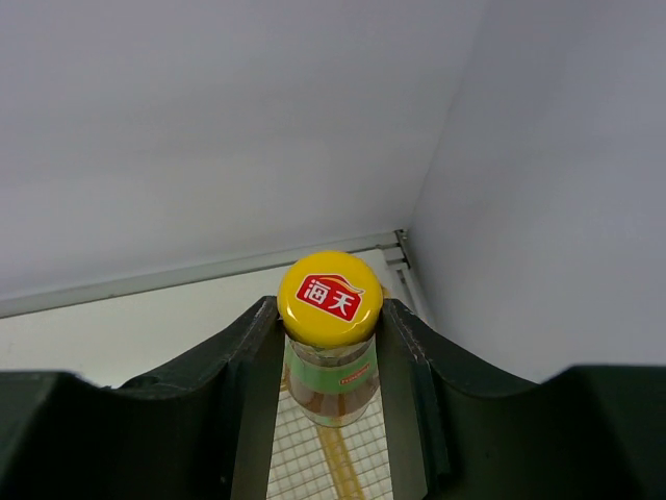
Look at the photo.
(1) In this picture, how far from the camera is the point at (593, 173)?
Solution: ~307 mm
(2) In this picture, how far from the camera is the point at (152, 150)?
Solution: ~432 mm
(3) In this picture, how far from the camera is the point at (264, 205)?
Solution: ~554 mm
